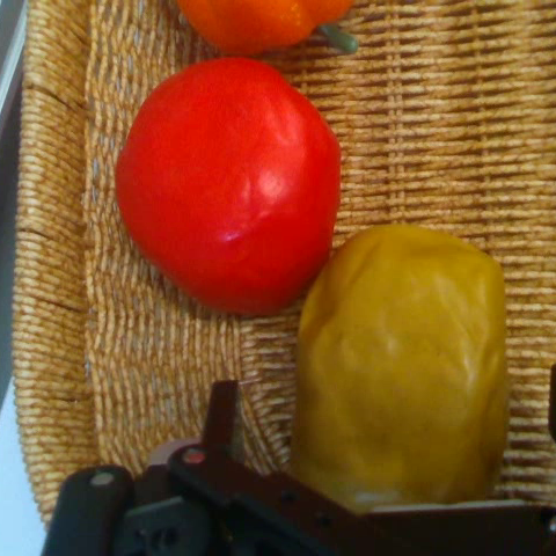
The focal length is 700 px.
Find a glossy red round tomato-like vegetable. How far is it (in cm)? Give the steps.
Position in the image: (229, 185)
Opposite edges: (144, 104), (322, 264)
Size in the image = √((322 - 144)² + (264 - 104)²) = 239 px
Actual size ≈ 7.4 cm
Distance from the camera = focal length × actual size / size in the image = 700 × 7.4 / 239 = 21.7 cm
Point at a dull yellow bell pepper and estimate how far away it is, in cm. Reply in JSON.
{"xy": [402, 358], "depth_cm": 18.3}
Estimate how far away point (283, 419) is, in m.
0.239
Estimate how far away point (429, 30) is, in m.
0.247
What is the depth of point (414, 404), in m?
0.181
